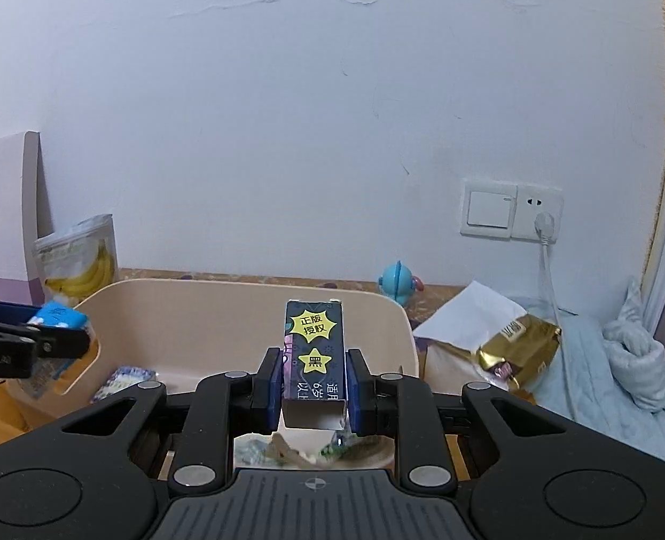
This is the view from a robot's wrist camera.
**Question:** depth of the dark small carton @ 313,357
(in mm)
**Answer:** 129

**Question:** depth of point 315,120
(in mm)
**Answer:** 568

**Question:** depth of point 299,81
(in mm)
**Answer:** 546

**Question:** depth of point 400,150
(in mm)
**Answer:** 573

